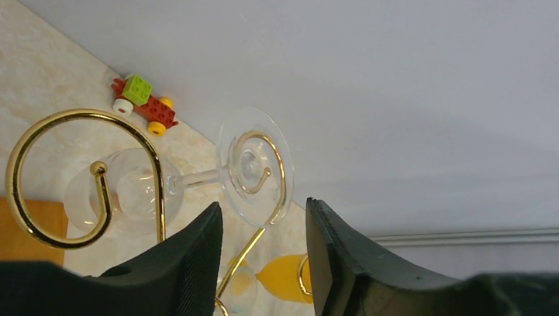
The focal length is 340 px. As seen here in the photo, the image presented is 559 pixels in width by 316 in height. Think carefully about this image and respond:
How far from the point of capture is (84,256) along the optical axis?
1.391 ft

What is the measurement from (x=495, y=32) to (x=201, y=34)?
1.153 ft

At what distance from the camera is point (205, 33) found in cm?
43.5

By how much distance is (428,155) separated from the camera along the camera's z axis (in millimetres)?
633

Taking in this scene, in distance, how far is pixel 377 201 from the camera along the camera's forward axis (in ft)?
2.75

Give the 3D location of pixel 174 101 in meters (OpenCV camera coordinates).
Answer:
(-0.180, -0.097, 0.568)

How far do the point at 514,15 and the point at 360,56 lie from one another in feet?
0.54

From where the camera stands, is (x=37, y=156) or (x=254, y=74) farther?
(x=254, y=74)

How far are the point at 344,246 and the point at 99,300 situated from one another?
6.4 centimetres

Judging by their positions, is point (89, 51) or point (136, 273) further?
point (89, 51)

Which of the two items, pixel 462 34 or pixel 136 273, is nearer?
pixel 136 273

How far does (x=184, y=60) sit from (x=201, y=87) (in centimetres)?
5.9

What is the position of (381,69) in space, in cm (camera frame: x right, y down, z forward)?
(13.8, -12.0, 45.8)

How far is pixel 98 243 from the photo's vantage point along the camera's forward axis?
0.44 m

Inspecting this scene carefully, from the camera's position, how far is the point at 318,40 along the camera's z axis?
0.43 m

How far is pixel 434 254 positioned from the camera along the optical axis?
971 mm

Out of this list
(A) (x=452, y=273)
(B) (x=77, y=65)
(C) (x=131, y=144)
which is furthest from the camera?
(A) (x=452, y=273)

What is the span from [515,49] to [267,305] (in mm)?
632

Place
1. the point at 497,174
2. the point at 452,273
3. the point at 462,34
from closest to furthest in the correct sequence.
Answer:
the point at 462,34 → the point at 497,174 → the point at 452,273

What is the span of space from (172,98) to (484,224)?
0.83 metres

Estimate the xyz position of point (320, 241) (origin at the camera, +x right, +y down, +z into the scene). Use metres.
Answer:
(0.013, 0.026, 0.103)

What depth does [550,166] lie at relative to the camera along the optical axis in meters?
0.61

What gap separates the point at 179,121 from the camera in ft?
1.99
